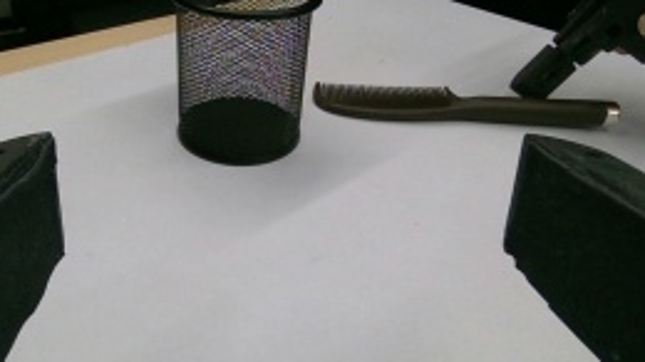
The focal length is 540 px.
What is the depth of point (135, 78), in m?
0.438
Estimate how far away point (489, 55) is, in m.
0.514
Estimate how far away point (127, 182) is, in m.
0.319
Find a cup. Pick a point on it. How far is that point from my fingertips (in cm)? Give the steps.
Where the fingertips would meet: at (298, 171), depth ≈ 11.2 cm
Cup: at (236, 85), depth ≈ 30.9 cm
Ahead = object depth - fingertip depth = 30.9 - 11.2 = 19.7 cm
Right of the fingertips ≈ -1.8 cm
Down from the fingertips ≈ -4.6 cm
Straight-line distance = √(ahead² + right² + down²) = √(19.7² + (-1.8)² + (-4.6)²) = 20.3 cm
